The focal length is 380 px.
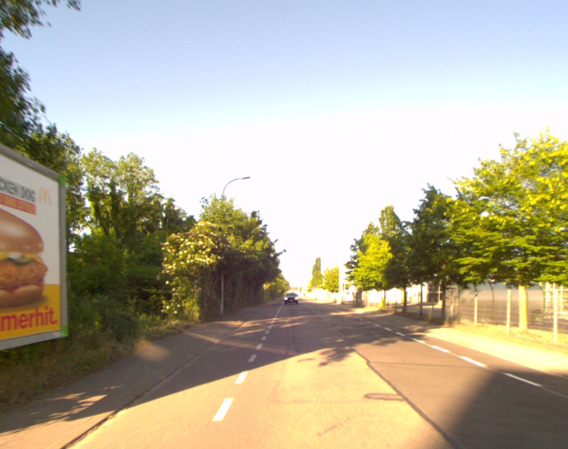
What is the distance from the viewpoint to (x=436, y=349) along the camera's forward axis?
1112cm

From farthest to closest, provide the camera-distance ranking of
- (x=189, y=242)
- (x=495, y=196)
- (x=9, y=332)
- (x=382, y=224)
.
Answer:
1. (x=382, y=224)
2. (x=189, y=242)
3. (x=495, y=196)
4. (x=9, y=332)

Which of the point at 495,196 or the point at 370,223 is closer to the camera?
the point at 495,196

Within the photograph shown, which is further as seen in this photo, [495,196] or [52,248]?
[495,196]

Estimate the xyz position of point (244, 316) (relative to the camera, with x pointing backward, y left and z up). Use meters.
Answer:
(-24.69, 2.55, -6.05)

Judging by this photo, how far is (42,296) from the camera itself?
6.22 m

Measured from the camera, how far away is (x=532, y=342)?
12067 millimetres

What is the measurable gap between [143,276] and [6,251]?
18.8 meters

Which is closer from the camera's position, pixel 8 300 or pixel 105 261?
pixel 8 300

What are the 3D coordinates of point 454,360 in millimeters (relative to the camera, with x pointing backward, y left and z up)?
(-9239, -4360, -3430)

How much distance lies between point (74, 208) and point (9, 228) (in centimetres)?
5483

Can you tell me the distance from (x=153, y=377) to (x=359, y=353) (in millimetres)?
5147

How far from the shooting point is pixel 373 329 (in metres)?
16.6

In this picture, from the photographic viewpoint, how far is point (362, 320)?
21652 mm

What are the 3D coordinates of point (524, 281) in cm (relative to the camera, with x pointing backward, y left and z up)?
(-1390, -892, -210)

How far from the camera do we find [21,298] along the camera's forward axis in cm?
571

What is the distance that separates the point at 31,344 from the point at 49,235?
1.84 metres

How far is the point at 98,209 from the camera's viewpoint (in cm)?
6359

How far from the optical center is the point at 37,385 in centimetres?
579

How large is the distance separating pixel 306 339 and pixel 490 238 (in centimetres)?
696

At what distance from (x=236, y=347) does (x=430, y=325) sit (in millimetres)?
12273

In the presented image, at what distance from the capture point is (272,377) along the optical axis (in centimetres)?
710

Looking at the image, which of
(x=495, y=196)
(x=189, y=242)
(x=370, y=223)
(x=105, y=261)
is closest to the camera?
(x=495, y=196)
